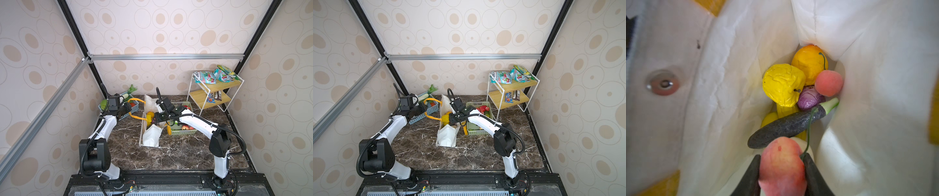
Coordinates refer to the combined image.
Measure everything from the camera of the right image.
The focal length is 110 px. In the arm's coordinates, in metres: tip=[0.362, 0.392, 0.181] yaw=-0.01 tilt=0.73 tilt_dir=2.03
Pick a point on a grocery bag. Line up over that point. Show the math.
Grocery bag: at (727, 85)
Going straight down, the gripper lands at: (781, 159)
Gap right in the image ≈ -0.055 m
Gap up in the image ≈ 0.063 m
Image right, in the arm's axes = (cos(yaw), sin(yaw)) = (cos(-0.01), sin(-0.01)) = (1.000, -0.010)
Image up, in the arm's axes = (-sin(yaw), cos(yaw)) = (0.010, 1.000)
Move = gap right × image right + gap up × image up = -0.055 × (1.000, -0.010) + 0.063 × (0.010, 1.000) = (-0.054, 0.064) m
New position = tip + move = (0.362, 0.392) + (-0.054, 0.064) = (0.308, 0.456) m
Distance to move = √((-0.054)² + 0.064²) = 0.084 m
Lined up before moving (within 0.02 m)? 0.084 ≥ 0.02, so no
